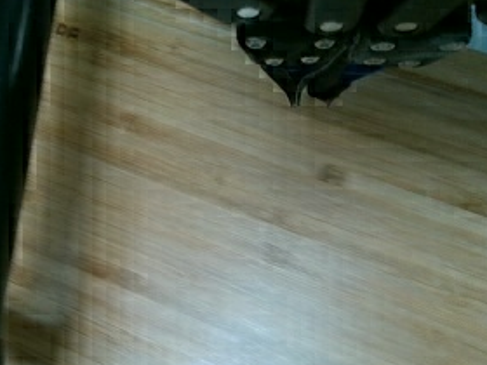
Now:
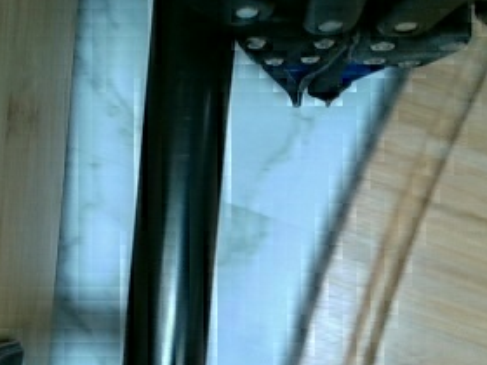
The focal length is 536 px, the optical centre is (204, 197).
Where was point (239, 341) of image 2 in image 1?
out of view
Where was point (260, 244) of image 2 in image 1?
out of view
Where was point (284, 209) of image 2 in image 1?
out of view
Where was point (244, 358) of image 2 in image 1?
out of view
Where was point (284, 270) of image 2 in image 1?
out of view
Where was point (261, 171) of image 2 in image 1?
out of view
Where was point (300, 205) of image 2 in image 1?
out of view
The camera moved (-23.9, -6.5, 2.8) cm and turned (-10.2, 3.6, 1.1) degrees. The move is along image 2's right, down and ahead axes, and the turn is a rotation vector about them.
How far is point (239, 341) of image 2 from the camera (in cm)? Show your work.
In image 1: out of view, so can't triangulate
Estimated depth ≈ 20.8 cm
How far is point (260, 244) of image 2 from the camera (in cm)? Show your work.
In image 1: out of view, so can't triangulate
Estimated depth ≈ 20.7 cm
